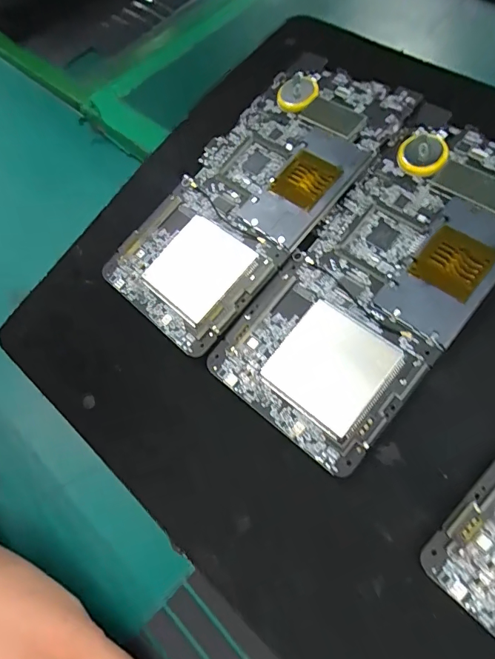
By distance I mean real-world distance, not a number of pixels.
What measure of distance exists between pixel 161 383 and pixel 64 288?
0.252 feet

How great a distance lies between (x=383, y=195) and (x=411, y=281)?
0.142 ft

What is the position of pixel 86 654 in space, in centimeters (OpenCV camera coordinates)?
(-5.6, 11.3, 14.5)

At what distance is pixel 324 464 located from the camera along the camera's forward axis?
6.07 inches

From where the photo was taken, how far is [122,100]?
11.97 inches

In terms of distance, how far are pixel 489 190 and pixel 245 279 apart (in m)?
0.105

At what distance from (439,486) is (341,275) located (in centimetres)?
8.8

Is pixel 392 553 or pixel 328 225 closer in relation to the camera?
pixel 392 553

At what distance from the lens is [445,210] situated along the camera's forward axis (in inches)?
6.66

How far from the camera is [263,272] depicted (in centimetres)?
18.0

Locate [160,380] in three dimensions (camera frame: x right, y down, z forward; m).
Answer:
(-0.038, 0.022, 0.183)

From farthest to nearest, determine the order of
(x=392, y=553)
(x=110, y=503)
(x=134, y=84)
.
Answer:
(x=134, y=84)
(x=110, y=503)
(x=392, y=553)

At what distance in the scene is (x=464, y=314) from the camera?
15.7cm

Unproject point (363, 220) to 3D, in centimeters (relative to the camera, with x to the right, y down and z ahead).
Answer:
(4.9, -4.7, 17.8)

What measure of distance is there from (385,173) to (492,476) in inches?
5.02

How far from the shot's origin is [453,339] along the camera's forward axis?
0.157 m

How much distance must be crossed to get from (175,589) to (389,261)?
0.175 metres

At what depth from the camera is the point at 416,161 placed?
17.9 cm

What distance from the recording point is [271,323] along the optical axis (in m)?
0.176

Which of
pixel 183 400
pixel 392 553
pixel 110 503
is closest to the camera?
pixel 392 553

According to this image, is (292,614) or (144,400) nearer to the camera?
(292,614)

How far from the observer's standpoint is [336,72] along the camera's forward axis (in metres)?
0.203

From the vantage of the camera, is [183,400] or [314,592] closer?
[314,592]
